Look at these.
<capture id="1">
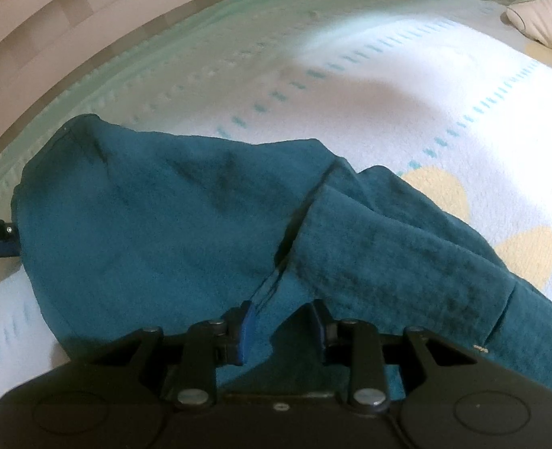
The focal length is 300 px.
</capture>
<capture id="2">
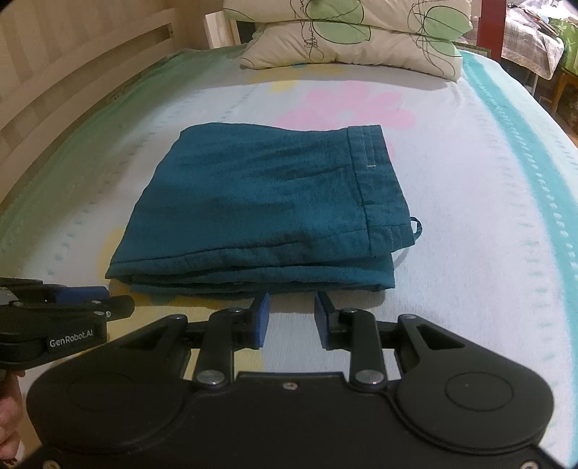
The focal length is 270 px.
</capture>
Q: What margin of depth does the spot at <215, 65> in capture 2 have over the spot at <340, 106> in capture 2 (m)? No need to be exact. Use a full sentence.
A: Along the optical axis, the spot at <215, 65> in capture 2 is offset behind the spot at <340, 106> in capture 2 by 0.27 m.
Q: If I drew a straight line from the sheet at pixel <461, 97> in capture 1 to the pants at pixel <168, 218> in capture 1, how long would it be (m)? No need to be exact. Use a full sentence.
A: The straight-line distance between the sheet at pixel <461, 97> in capture 1 and the pants at pixel <168, 218> in capture 1 is 0.26 m.
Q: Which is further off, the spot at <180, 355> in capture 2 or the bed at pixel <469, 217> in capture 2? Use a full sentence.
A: Given the spot at <180, 355> in capture 2 and the bed at pixel <469, 217> in capture 2, the farther one from the lens is the bed at pixel <469, 217> in capture 2.
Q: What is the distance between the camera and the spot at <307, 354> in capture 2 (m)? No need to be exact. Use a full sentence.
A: Looking through the camera, the spot at <307, 354> in capture 2 is about 0.22 m away.
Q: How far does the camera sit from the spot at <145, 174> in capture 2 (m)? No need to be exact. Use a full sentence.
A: By my estimate, the spot at <145, 174> in capture 2 is 0.40 m from the camera.
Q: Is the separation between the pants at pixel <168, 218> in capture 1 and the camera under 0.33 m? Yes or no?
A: yes
